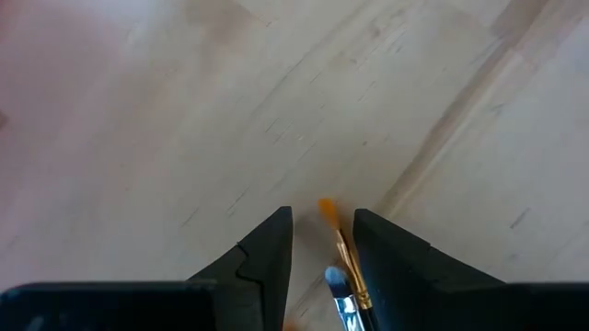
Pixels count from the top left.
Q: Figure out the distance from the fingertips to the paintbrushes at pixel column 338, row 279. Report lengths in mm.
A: approximately 22 mm
